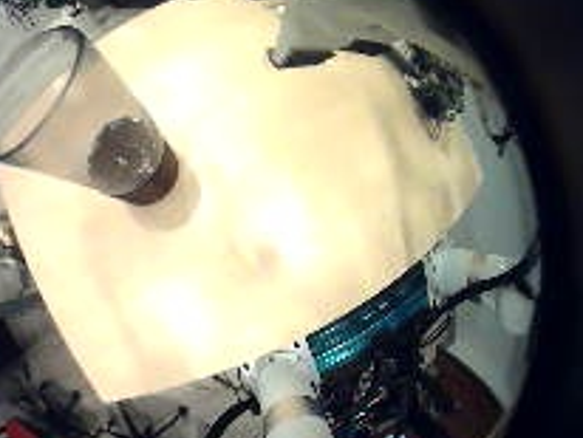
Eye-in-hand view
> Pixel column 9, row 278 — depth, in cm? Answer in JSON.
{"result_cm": 50.2}
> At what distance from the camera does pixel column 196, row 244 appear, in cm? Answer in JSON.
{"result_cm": 31.3}
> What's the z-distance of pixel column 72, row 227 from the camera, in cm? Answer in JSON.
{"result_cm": 24.2}
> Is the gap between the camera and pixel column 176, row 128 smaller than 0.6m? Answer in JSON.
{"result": true}
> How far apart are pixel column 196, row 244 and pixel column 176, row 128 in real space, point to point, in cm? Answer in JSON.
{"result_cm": 20.4}
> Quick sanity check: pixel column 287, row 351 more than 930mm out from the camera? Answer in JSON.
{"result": false}
